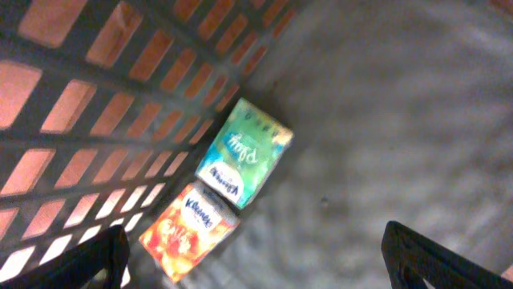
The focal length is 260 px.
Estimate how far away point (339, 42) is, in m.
0.215
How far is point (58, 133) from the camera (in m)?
0.113
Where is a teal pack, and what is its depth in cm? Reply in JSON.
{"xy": [252, 141], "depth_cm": 20.2}
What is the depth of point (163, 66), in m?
0.134
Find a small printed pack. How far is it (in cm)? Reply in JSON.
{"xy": [196, 221], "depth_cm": 21.7}
